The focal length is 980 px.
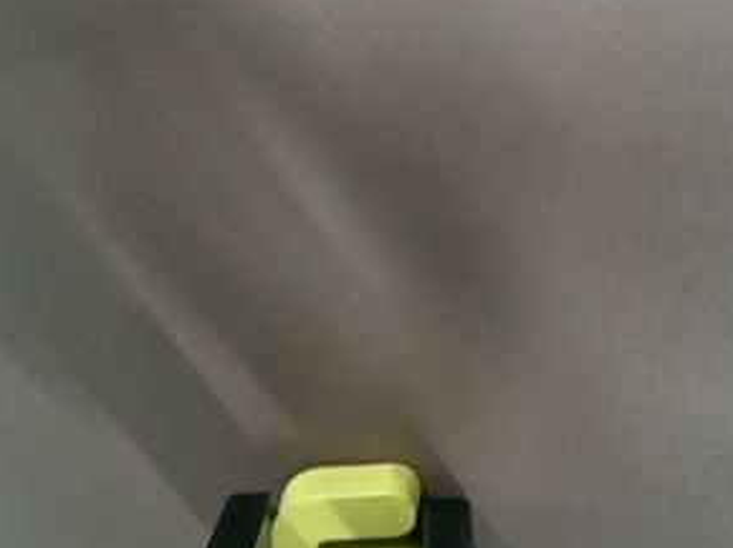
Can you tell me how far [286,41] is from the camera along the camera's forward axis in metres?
0.134

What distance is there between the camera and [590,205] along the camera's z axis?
0.443ft

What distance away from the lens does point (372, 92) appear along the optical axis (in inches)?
5.30

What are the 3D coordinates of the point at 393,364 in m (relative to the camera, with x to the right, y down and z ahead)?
(0.004, 0.014, 0.151)

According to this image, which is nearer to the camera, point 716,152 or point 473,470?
point 716,152

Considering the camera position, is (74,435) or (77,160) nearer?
(77,160)

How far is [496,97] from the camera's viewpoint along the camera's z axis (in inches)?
5.17

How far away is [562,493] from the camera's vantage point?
0.508 feet

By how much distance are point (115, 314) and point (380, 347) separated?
1.68 inches

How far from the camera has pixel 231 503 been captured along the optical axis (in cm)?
16.2

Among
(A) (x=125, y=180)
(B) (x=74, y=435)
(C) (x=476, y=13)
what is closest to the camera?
(C) (x=476, y=13)

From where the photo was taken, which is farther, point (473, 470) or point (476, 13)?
point (473, 470)

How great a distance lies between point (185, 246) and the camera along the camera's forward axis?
0.150 meters

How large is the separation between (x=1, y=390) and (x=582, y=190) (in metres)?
0.102

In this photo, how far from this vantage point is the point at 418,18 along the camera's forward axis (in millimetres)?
129

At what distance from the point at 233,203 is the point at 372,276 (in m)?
0.023

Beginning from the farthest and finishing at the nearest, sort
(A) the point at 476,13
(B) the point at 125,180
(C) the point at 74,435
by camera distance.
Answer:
1. (C) the point at 74,435
2. (B) the point at 125,180
3. (A) the point at 476,13

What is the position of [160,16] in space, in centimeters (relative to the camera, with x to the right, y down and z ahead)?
(-2.9, -3.6, 13.6)

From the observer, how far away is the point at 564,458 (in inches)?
5.98

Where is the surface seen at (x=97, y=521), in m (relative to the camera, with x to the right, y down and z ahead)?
(-0.046, 0.042, 0.176)

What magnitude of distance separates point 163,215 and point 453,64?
50 mm

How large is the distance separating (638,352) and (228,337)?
0.062m
